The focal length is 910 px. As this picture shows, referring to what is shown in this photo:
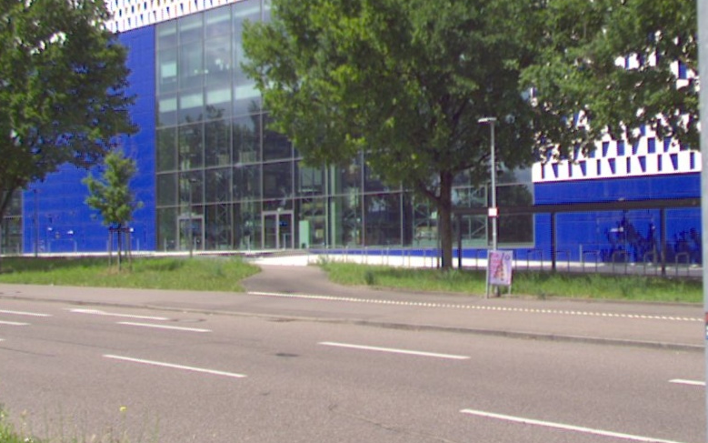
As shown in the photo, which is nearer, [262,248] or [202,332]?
[202,332]

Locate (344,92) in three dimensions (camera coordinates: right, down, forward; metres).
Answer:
(-0.28, -3.60, 26.06)

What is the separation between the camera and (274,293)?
27.6 metres

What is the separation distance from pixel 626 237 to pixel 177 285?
19920mm

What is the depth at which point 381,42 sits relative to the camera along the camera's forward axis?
83.7 ft

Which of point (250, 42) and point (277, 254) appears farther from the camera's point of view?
point (277, 254)

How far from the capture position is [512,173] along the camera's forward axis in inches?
1120

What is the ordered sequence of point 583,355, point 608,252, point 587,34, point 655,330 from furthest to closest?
point 608,252 > point 587,34 > point 655,330 > point 583,355

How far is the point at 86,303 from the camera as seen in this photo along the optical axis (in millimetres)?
27023

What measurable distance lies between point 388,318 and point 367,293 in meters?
7.86

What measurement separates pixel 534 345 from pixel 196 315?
10.3 meters

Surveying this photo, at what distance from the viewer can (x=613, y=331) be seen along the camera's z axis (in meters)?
16.0

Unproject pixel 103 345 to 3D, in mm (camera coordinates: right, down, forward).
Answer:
(-3879, 1869, 14310)

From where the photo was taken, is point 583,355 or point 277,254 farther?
point 277,254

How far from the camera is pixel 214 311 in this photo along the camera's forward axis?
23013 mm

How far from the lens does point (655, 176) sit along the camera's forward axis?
38742 mm

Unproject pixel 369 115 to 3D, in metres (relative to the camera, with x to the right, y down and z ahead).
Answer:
(0.53, -3.34, 29.45)

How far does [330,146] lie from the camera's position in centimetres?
3328

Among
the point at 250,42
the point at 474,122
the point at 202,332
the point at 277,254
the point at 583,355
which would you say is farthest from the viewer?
the point at 277,254

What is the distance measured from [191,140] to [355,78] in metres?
53.2

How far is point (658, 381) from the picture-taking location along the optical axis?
10.4 m

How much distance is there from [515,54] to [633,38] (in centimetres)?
534

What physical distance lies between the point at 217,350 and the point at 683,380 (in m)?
6.57
